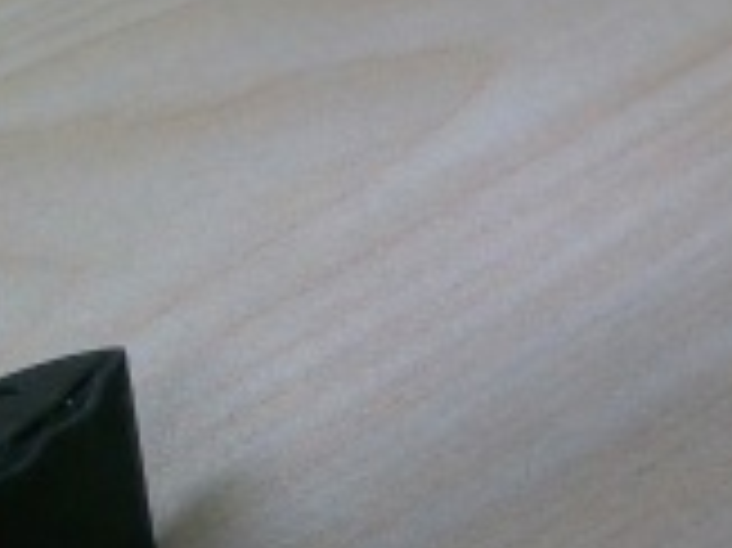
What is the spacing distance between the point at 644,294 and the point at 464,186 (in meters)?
0.03

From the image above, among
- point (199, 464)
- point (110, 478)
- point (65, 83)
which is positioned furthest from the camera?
point (65, 83)

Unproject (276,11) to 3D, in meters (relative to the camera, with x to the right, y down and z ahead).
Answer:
(-0.011, -0.035, 0.135)

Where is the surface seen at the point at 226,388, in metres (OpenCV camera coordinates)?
(-0.015, 0.013, 0.109)

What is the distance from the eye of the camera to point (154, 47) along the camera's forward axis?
0.14m

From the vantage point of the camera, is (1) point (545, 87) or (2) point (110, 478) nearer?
(2) point (110, 478)

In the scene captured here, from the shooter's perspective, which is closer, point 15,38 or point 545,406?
point 545,406

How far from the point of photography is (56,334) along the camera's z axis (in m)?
0.12

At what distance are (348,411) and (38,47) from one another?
0.07m

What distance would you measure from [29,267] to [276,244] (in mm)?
28

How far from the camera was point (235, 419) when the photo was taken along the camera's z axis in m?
0.11

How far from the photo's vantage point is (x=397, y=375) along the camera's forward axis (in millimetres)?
106

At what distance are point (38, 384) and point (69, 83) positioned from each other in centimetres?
6.1

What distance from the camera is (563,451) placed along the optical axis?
99 millimetres

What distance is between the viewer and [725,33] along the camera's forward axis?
0.12 m

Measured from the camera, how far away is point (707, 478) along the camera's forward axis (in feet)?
0.31

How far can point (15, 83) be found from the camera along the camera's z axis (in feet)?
0.44

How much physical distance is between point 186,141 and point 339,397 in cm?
4.0

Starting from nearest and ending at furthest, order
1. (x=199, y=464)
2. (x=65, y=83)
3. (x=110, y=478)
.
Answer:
(x=110, y=478)
(x=199, y=464)
(x=65, y=83)

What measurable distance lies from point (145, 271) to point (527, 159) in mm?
46

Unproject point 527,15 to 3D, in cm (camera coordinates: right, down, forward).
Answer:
(2.1, -3.4, 12.9)

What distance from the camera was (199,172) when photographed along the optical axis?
4.87 inches

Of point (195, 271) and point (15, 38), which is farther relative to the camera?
point (15, 38)
